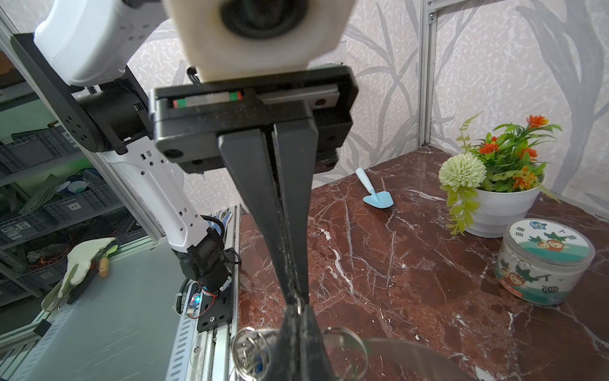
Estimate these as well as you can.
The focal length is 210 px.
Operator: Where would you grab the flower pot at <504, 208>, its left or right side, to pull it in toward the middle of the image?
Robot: left
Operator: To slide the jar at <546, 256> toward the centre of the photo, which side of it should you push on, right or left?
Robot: right
